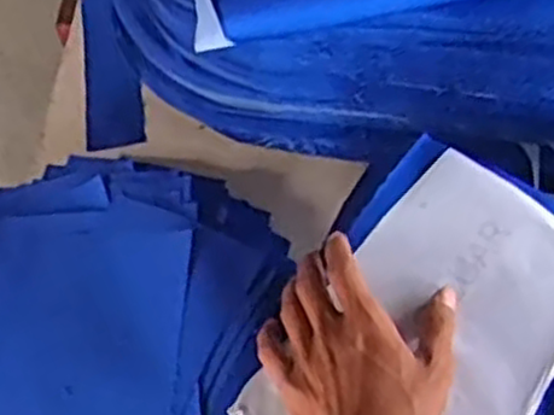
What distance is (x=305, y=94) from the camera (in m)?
0.720

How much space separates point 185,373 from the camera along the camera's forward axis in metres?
0.658

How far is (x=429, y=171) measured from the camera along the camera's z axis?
1.995 feet

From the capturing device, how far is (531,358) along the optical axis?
21.02 inches

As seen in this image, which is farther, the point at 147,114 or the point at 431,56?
the point at 147,114

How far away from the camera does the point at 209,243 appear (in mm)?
701

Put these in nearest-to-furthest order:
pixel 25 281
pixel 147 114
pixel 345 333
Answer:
pixel 345 333 → pixel 25 281 → pixel 147 114

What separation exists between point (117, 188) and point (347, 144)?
7.81 inches

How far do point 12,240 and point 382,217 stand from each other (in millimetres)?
325

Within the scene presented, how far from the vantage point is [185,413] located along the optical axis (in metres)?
0.646

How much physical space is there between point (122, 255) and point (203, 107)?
0.153 metres

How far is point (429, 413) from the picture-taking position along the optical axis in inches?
19.41

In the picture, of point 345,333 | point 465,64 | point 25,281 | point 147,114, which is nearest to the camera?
point 345,333

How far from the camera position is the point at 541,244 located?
0.574m

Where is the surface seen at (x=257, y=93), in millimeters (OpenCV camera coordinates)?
(-16, -94, 736)

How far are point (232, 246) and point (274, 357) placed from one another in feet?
0.560

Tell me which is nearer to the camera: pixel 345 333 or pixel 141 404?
pixel 345 333

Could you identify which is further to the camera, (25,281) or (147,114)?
(147,114)

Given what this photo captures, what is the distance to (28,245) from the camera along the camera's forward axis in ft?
2.382

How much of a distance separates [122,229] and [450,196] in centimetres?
27.7

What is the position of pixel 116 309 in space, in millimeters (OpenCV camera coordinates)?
(-127, 81, 690)

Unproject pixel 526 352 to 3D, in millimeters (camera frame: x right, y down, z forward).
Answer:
(157, 91, 536)

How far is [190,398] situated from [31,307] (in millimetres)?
153
